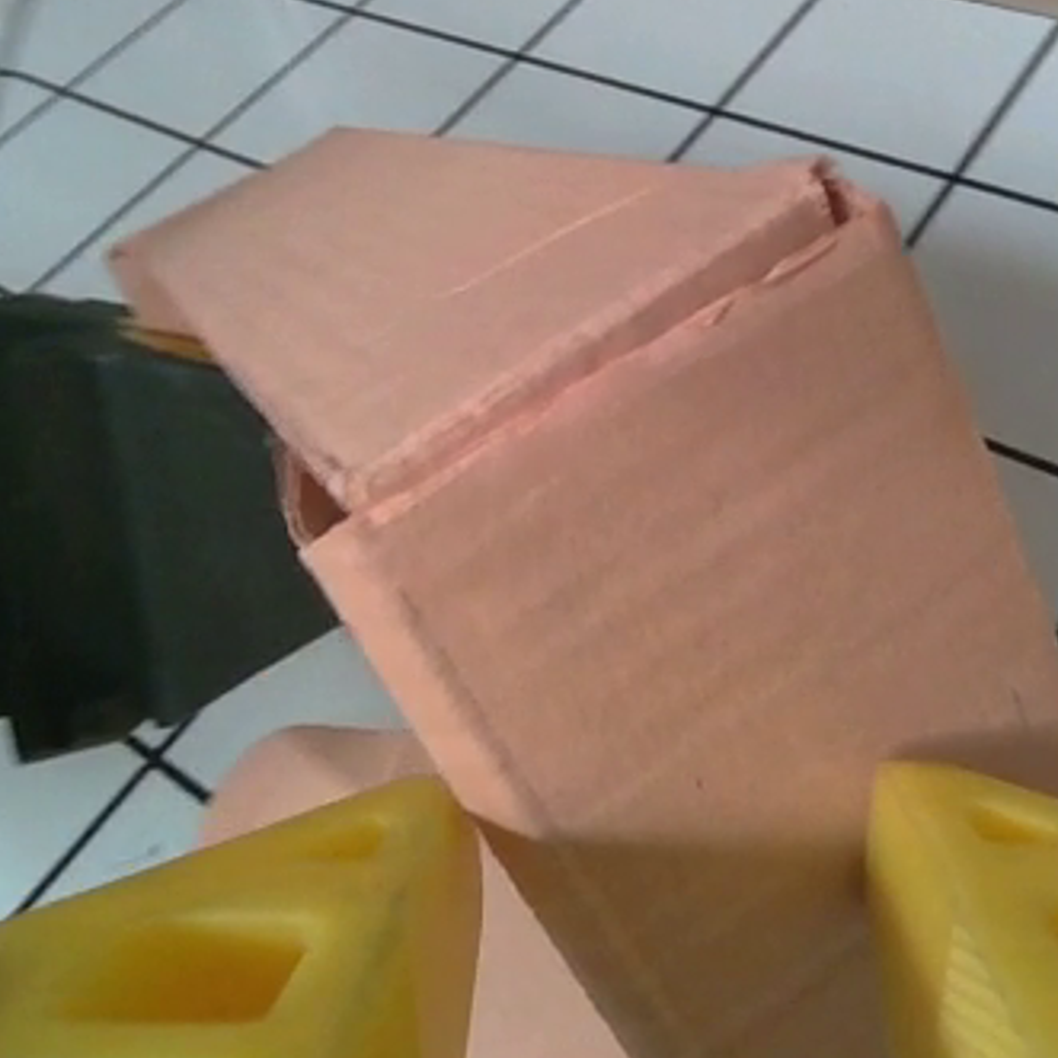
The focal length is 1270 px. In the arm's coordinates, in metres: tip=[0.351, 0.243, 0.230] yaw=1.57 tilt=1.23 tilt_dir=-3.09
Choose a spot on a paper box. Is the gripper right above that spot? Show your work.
Paper box: pixel (682, 519)
Spot straight below the gripper: (672, 837)
Offset right in the picture: about 0.005 m
Offset up in the picture: about 0.009 m
Picture right, in the arm's axes = (cos(yaw), sin(yaw)) = (cos(1.57), sin(1.57)) = (0.001, 1.000)
Picture up, in the arm's axes = (-sin(yaw), cos(yaw)) = (-1.000, 0.001)
Move = offset right * picture right + offset up * picture up = 0.005 * (0.001, 1.000) + 0.009 * (-1.000, 0.001) = (-0.009, 0.005) m
Goal = tip + move = (0.351, 0.243) + (-0.009, 0.005) = (0.342, 0.248) m
Distance to move = sqrt((-0.009)^2 + 0.005^2) = 0.010 m
Lined up (within 0.02 m)? 0.010 < 0.02, so yes
